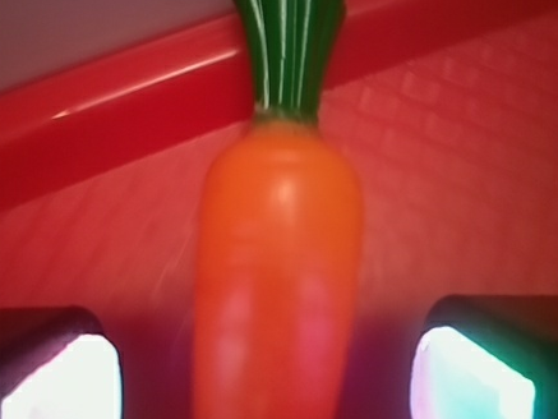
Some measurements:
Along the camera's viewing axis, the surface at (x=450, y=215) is 11.5 centimetres out.
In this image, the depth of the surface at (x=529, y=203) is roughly 11.8 centimetres.
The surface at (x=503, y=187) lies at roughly 11.8 centimetres from the camera.
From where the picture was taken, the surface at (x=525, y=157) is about 11.9 centimetres away.
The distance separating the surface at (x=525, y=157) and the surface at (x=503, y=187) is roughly 1.1 centimetres.
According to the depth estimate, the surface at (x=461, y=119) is 11.9 centimetres from the camera.
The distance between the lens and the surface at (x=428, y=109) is 11.9 centimetres.
